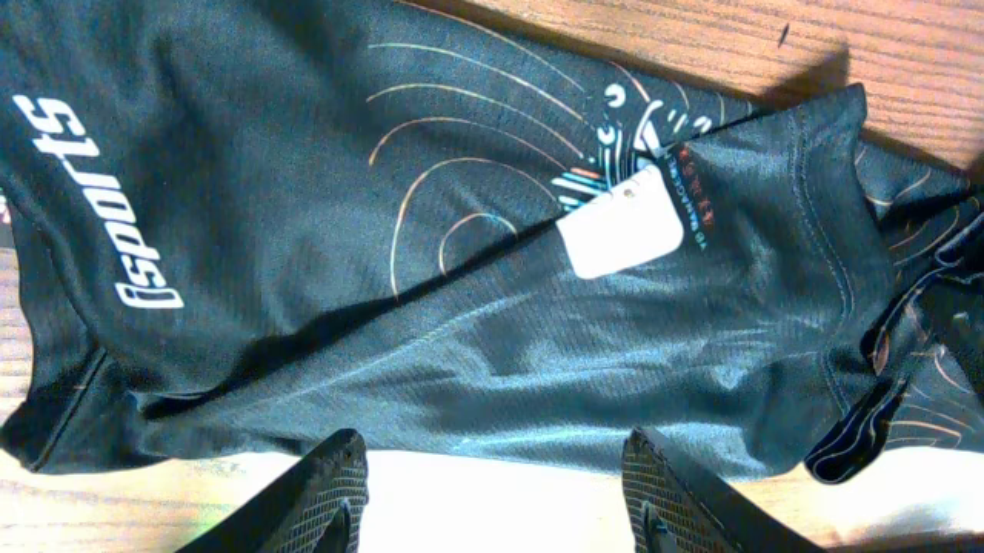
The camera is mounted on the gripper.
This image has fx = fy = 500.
Which way, up or down in the wrist camera picture, should the jaws move so they point straight at the white label?
Answer:
Up.
Which direction, left or right, aligns the end effector with the white label?
Answer:
Right.
Find: distance between gripper tips and the fabric located at (299, 168).
Answer:
~9.4cm.
Along the approach direction, how far is the white label past the fingertips?
Answer:
~7.6cm.
